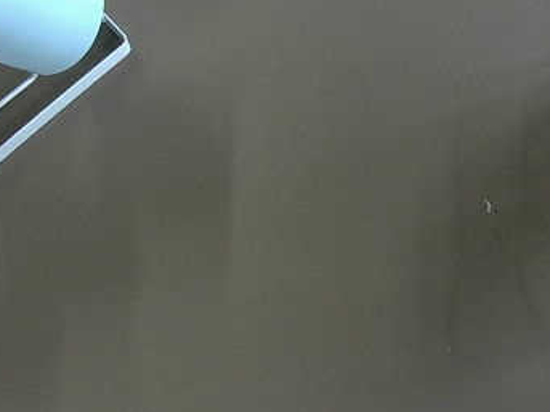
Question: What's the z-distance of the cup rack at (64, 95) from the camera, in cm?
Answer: Maybe 46 centimeters.

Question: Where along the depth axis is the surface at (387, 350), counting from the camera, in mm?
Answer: Maybe 439 millimeters.

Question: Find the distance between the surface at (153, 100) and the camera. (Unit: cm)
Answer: Maybe 47 centimeters.

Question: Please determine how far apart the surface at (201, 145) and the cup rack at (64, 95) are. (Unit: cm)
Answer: Around 9 centimeters, point to point.

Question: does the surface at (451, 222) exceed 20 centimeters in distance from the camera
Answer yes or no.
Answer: yes

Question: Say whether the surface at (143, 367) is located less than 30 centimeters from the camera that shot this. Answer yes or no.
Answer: no

